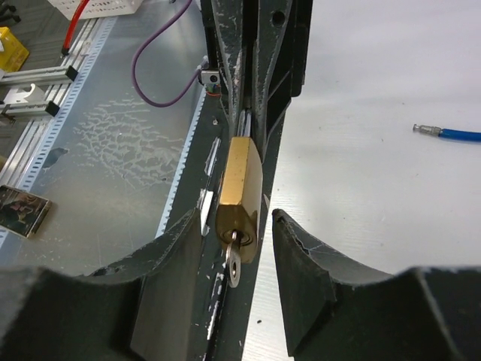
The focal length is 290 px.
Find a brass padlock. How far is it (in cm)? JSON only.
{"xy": [237, 216], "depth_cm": 11.4}
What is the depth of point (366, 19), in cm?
52.0
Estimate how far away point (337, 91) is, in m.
0.475
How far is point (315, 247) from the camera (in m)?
0.094
